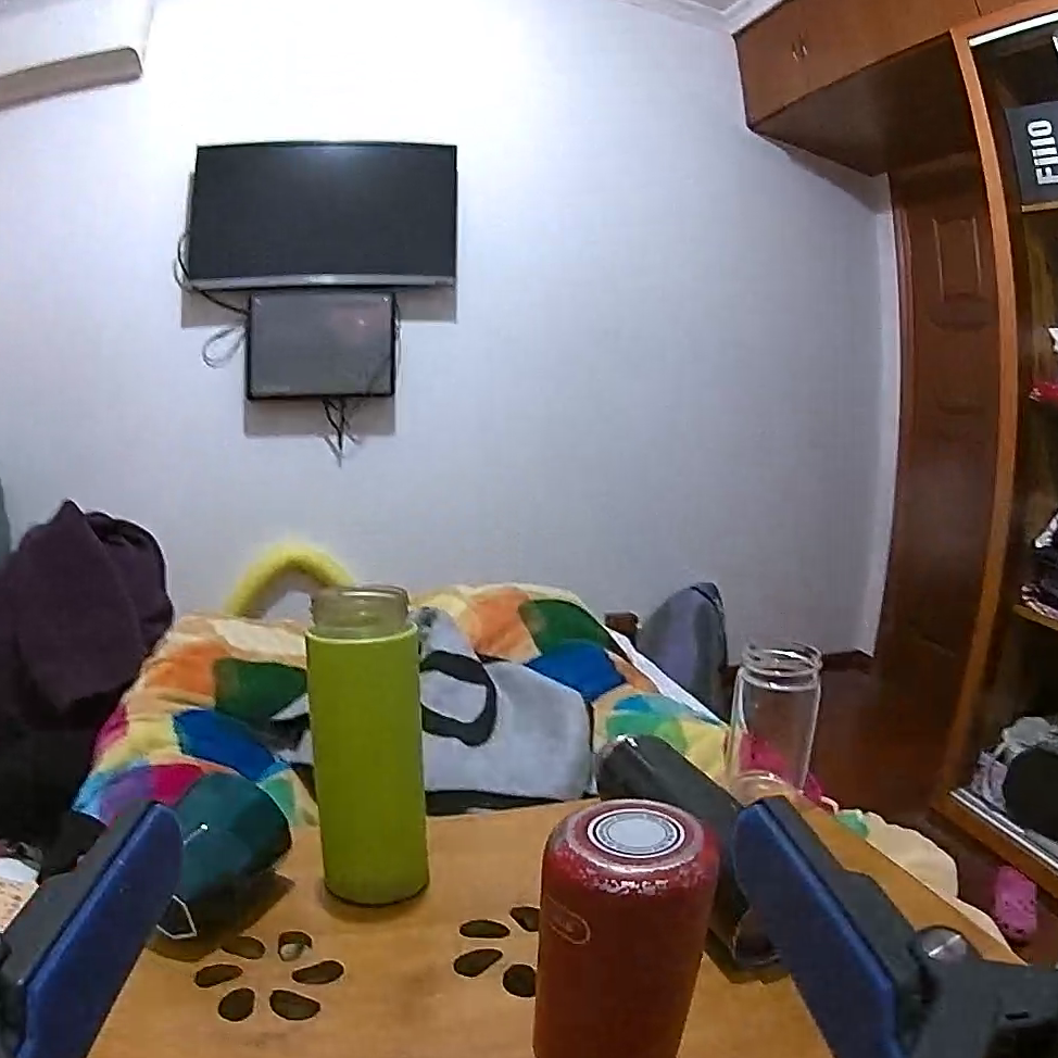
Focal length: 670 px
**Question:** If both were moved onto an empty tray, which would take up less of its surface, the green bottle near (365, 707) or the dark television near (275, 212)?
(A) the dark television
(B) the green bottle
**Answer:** B

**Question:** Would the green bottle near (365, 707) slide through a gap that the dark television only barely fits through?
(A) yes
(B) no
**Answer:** A

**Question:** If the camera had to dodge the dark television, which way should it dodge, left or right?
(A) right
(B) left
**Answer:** A

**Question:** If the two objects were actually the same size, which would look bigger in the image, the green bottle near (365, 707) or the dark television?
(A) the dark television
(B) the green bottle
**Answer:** B

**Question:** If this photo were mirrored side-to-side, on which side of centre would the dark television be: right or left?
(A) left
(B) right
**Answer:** B

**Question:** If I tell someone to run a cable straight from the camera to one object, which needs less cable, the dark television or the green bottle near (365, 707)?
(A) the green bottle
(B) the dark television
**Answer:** A

